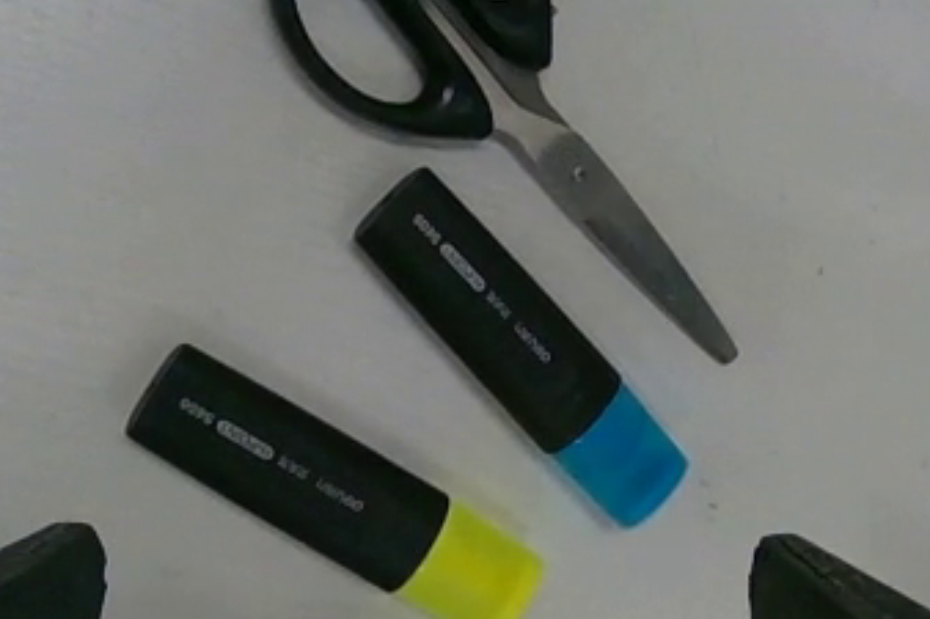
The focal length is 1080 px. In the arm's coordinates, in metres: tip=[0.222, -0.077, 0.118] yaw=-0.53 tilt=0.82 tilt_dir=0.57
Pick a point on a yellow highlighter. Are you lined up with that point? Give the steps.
Yellow highlighter: pixel (240, 438)
Going straight down, the gripper lands at: (245, 436)
Gap right in the picture ≈ -0.001 m
Gap up in the picture ≈ -0.001 m
Picture right, in the arm's axes = (cos(yaw), sin(yaw)) = (cos(-0.53), sin(-0.53)) = (0.863, -0.506)
Picture up, in the arm's axes = (-sin(yaw), cos(yaw)) = (0.506, 0.863)
Move = gap right × picture right + gap up × picture up = -0.001 × (0.863, -0.506) + (-0.001) × (0.506, 0.863) = (-0.001, 0.000) m
Target = tip + move = (0.222, -0.077) + (-0.001, 0.000) = (0.221, -0.077) m
Length of the move = √((-0.001)² + 0.000²) = 0.001 m
Lined up (within 0.02 m)? 0.001 < 0.02, so yes
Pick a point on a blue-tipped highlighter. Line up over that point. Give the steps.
Blue-tipped highlighter: pixel (430, 246)
Going straight down, the gripper lands at: (245, 436)
Gap right in the picture ≈ 0.043 m
Gap up in the picture ≈ 0.041 m
Picture right, in the arm's axes = (cos(yaw), sin(yaw)) = (cos(-0.53), sin(-0.53)) = (0.863, -0.506)
Picture up, in the arm's axes = (-sin(yaw), cos(yaw)) = (0.506, 0.863)
Move = gap right × picture right + gap up × picture up = 0.043 × (0.863, -0.506) + 0.041 × (0.506, 0.863) = (0.058, 0.014) m
Target = tip + move = (0.222, -0.077) + (0.058, 0.014) = (0.280, -0.063) m
Length of the move = √(0.058² + 0.014²) = 0.060 m
Lined up already (within 0.02 m)? 0.060 ≥ 0.02, so no
